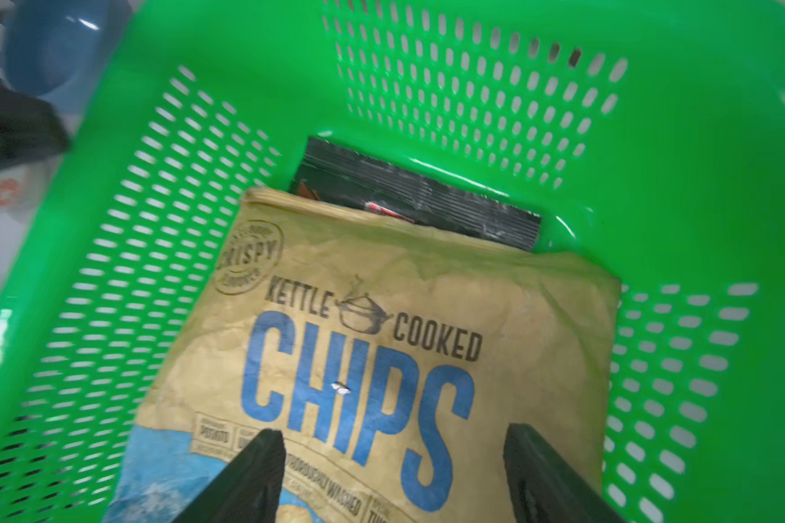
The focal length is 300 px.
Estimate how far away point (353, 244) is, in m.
0.17
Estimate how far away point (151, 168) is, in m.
0.16
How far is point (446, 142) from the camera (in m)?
0.17
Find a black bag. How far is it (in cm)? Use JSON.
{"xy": [426, 198], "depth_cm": 19.2}
